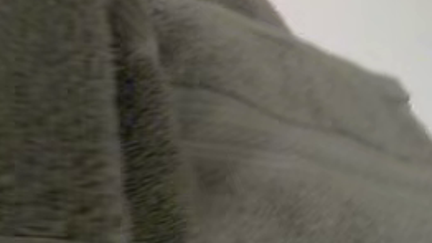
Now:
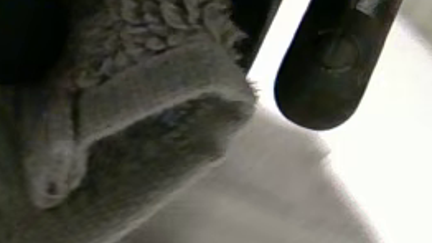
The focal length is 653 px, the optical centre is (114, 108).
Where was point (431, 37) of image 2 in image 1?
out of view
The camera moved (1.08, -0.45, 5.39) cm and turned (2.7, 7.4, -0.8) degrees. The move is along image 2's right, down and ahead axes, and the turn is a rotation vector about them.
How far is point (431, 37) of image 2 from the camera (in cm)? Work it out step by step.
In image 1: out of view, so can't triangulate
Depth ≈ 61.4 cm
